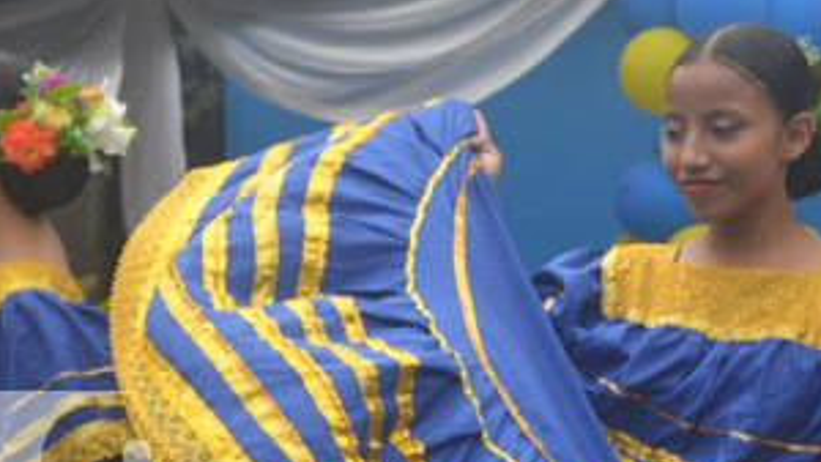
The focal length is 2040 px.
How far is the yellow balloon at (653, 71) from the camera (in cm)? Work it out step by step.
Edges: (671, 26), (638, 110)
True size ≈ 21.4 cm
Size in pixels = √((671 − 638)² + (110 − 26)²) = 90 px
Depth = focal length × true size / size in pixels = 2040 × 21.4 / 90 = 485.1 cm
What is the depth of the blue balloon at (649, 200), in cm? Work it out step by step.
Edges: (626, 171), (668, 240)
True size ≈ 19.0 cm
Size in pixels = √((668 − 626)² + (240 − 171)²) = 81 px
Depth = focal length × true size / size in pixels = 2040 × 19.0 / 81 = 478.5 cm
